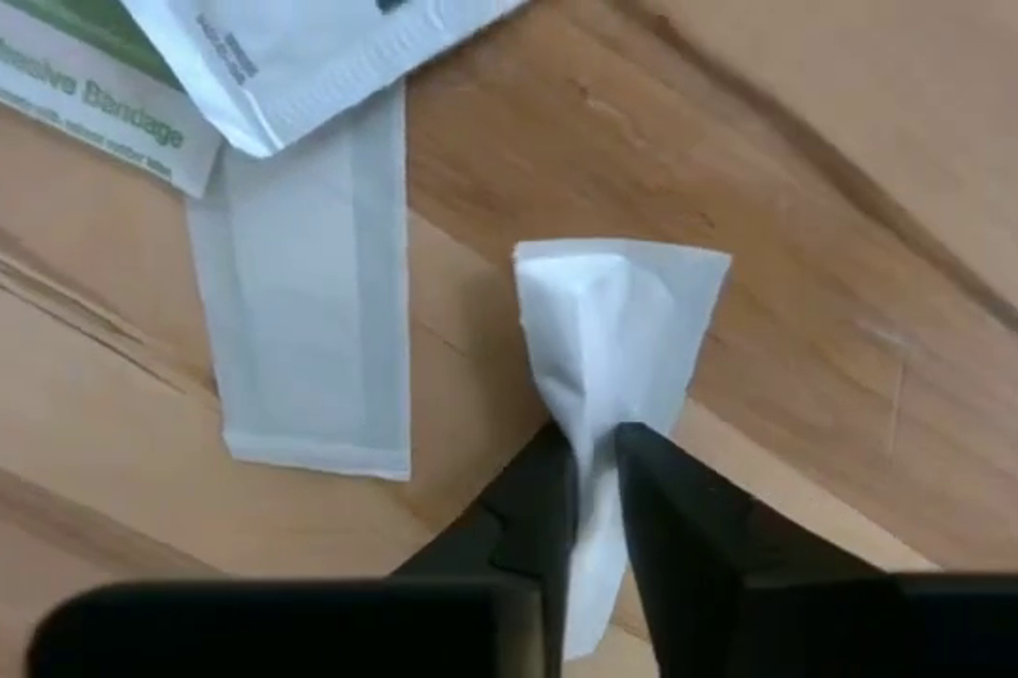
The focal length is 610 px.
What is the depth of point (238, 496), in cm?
13.1
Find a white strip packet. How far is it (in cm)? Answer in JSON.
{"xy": [57, 57], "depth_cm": 9.4}
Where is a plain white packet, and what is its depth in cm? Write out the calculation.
Location: (300, 215)
Endpoints: (199, 286), (407, 283)
Span in pixels = sqrt((407 - 199)^2 + (286 - 283)^2) = 208 px
Actual span ≈ 3.8 cm
Distance = focal length * actual span / span in pixels = 610 * 3.8 / 208 = 11.1 cm
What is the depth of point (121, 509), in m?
0.132
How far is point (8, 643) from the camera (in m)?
0.148
